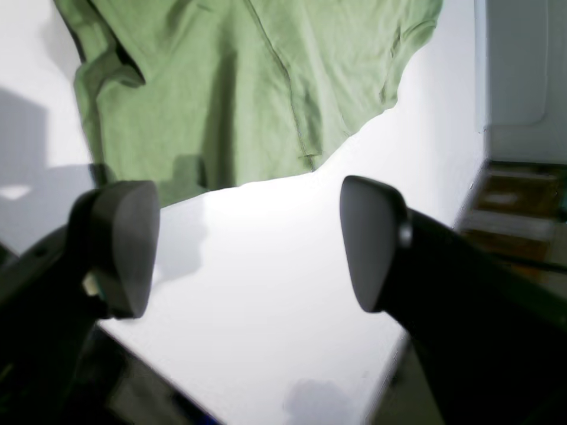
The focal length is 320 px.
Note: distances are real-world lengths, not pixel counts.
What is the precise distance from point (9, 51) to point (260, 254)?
214 mm

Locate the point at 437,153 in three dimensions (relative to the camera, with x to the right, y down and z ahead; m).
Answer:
(0.263, -0.102, 0.594)

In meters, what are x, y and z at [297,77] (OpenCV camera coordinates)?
(0.012, -0.121, 0.294)

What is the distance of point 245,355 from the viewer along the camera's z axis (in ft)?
0.973

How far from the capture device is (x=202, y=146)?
8.89 inches

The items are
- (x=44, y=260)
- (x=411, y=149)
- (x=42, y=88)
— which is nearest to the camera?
(x=44, y=260)

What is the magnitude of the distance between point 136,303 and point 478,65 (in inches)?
32.03

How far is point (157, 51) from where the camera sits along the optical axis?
0.615 ft

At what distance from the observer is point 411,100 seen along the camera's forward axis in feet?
1.580

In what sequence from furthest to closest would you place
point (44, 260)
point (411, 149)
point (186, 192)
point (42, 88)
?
point (411, 149), point (186, 192), point (42, 88), point (44, 260)

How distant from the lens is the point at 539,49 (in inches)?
27.82

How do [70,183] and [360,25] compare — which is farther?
[360,25]

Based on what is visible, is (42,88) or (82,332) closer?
(82,332)

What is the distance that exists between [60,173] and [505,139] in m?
0.948

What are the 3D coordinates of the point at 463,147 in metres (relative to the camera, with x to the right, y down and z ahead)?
(0.362, -0.133, 0.703)

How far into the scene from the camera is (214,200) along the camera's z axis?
0.778ft

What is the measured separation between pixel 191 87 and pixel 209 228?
0.099 m

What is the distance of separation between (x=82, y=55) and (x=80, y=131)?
39 millimetres

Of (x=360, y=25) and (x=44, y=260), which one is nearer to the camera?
(x=44, y=260)

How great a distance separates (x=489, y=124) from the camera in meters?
0.835

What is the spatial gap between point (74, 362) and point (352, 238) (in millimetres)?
81

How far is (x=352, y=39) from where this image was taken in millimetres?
352

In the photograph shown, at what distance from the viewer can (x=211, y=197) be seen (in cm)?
23.5
